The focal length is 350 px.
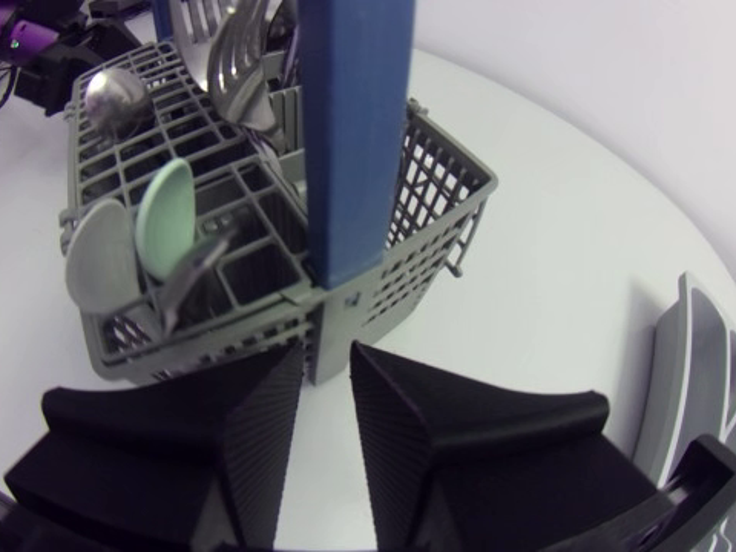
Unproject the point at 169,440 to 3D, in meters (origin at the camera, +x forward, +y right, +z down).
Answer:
(0.037, -0.025, 0.022)

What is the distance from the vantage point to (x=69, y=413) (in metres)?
0.034

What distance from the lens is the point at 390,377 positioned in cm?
6.9

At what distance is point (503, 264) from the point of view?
0.852ft

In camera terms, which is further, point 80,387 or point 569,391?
point 569,391

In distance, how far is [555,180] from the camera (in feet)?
1.099

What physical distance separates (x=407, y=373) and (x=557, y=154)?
408mm

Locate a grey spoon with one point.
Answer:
(101, 259)

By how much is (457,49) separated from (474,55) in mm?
29

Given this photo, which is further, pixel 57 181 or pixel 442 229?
pixel 57 181

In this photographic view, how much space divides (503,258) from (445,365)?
0.105 meters

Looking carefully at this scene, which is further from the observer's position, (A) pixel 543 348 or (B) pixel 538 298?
(B) pixel 538 298

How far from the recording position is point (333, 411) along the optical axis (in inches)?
7.32

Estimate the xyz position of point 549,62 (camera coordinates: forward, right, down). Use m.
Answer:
(0.391, 0.278, -0.305)

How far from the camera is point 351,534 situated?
0.150m

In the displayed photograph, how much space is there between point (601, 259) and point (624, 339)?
3.23 inches

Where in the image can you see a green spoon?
[166, 215]

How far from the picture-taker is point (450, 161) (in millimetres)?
158

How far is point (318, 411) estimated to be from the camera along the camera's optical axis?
0.605 feet
